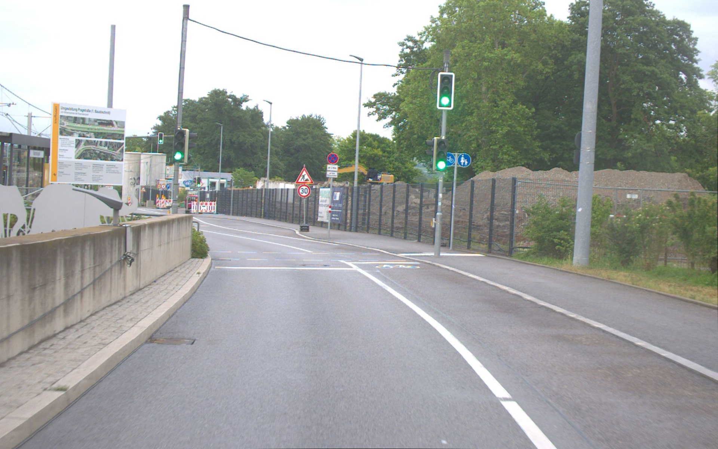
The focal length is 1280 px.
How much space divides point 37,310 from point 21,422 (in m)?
3.16

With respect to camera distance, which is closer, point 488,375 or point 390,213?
point 488,375

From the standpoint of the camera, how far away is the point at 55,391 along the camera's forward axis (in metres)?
9.05

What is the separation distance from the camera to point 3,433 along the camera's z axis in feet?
25.0

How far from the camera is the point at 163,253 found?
67.0ft

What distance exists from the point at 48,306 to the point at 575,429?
16.6 ft

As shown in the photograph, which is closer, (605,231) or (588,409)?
(588,409)

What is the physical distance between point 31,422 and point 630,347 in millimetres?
7433

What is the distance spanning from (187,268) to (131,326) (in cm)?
1119

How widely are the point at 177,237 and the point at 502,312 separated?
741 cm

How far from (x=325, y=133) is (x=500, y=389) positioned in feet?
156

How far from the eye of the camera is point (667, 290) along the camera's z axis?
21.4 meters

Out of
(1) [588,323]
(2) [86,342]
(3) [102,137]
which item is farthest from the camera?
(3) [102,137]

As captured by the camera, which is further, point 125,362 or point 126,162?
point 126,162

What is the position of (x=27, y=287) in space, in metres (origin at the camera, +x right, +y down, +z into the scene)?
(-2.73, 0.55, 10.62)

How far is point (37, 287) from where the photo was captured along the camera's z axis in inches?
433

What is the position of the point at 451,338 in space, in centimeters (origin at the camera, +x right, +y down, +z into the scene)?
(106, 131, 1433)

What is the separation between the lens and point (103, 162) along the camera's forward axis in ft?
163

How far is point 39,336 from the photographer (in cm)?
1116

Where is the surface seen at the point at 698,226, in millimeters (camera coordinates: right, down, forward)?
(6540, 117, 24513)

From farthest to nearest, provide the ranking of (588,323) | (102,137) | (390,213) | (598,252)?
(390,213) → (102,137) → (598,252) → (588,323)

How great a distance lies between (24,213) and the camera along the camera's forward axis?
2945cm

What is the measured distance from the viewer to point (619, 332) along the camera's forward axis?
582 inches
